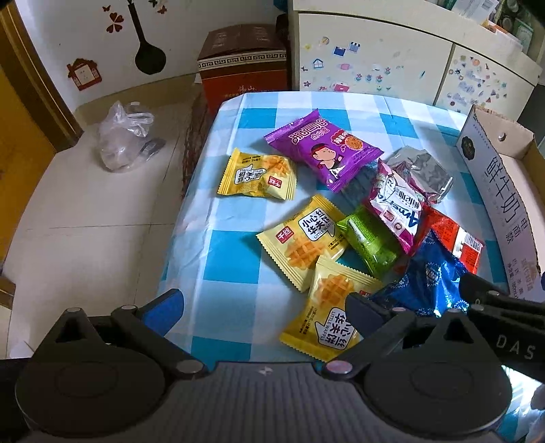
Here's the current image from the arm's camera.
- The green packet at (x=370, y=242) and the brown carton at (x=241, y=67): distance? (Unit: metres) No need to be exact. Format: JSON
- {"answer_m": 0.50}
- Let me check the distance from the spot at (x=393, y=209) to the purple packet at (x=324, y=150). (Unit: metres) No need to be exact. Format: JSON
- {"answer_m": 0.10}
- Compute the depth of the green packet at (x=370, y=242) in camera coordinates. (Unit: metres) No need to be exact. Format: JSON
- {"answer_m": 0.22}
